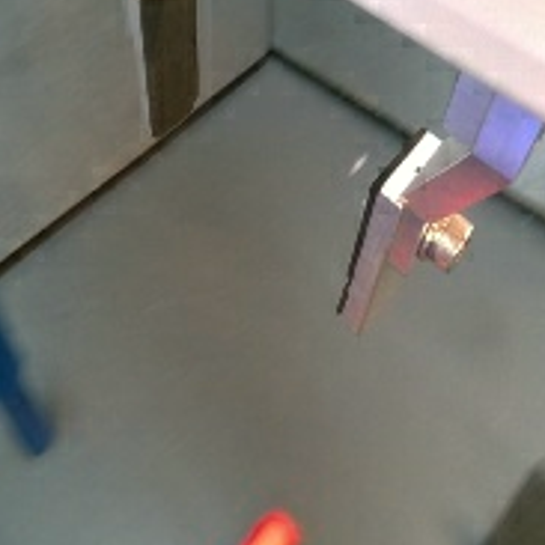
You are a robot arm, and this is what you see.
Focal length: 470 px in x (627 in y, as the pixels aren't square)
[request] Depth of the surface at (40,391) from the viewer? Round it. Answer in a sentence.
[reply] From the lens, the surface at (40,391) is about 9 in away.
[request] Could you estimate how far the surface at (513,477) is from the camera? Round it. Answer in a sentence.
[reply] Relative to the camera, the surface at (513,477) sits at a depth of 9 in.
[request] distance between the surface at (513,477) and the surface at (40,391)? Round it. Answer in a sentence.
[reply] A straight line from the surface at (513,477) to the surface at (40,391) would be 10 in long.
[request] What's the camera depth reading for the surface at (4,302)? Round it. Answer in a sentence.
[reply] The camera sees the surface at (4,302) at a depth of 11 in.
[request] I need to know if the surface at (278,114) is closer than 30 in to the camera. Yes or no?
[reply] Yes
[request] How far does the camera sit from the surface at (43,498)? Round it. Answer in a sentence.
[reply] The estimated depth of the surface at (43,498) from the camera is 8 in.
